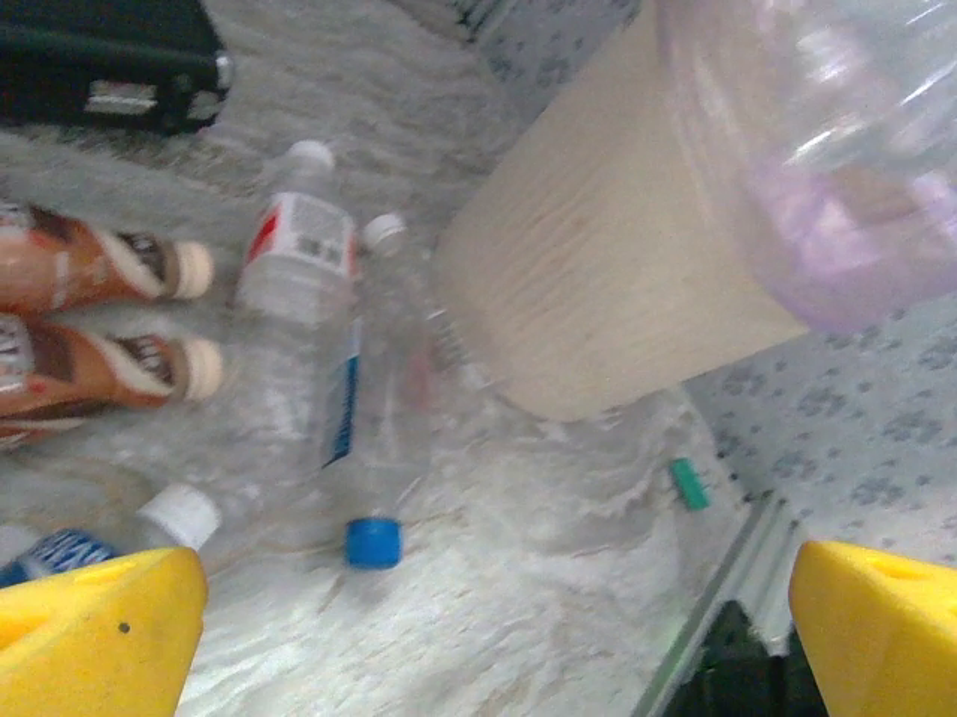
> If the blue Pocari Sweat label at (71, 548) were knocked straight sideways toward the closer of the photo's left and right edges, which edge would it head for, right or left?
left
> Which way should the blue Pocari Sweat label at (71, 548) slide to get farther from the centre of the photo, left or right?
left
